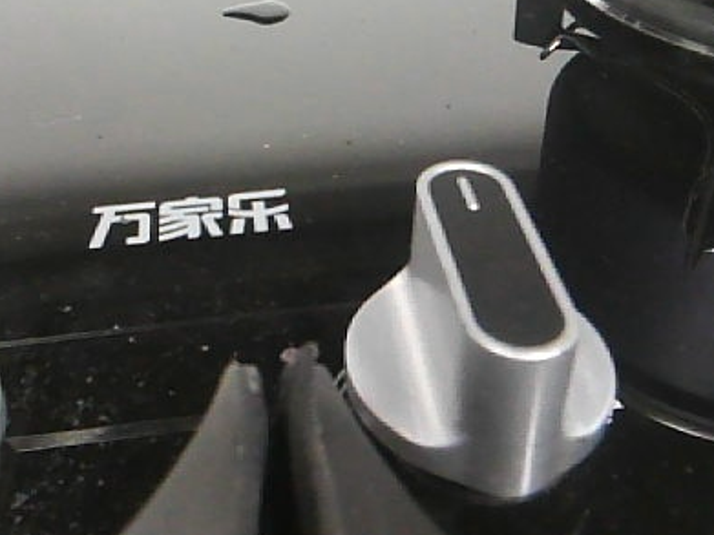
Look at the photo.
- pixel (161, 413) camera distance: 16 cm.
- pixel (455, 362) camera depth: 13 cm.
- pixel (33, 473)/pixel (147, 291) closer to camera: Pixel (33, 473).
- camera range to pixel (503, 325): 12 cm.
- nearer to lens (pixel (66, 293) / pixel (375, 426)): Pixel (375, 426).
- pixel (503, 325) to pixel (455, 362) straight line: 1 cm.
- distance pixel (161, 413) to pixel (147, 291): 3 cm.
- line length pixel (375, 426) to pixel (66, 293): 8 cm.
